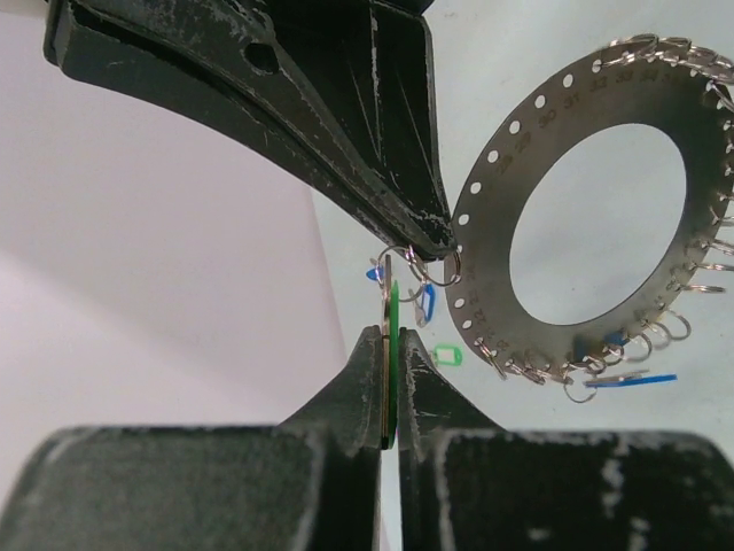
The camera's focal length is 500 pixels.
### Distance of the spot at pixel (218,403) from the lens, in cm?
roughly 71.5 cm

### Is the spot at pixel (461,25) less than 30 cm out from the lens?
no

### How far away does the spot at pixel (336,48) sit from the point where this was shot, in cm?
roughly 15.3 cm

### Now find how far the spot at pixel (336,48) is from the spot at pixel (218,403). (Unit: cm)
roughly 64.8 cm

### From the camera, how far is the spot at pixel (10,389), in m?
roughly 0.619 m

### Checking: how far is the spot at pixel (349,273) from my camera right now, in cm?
roughly 78.7 cm

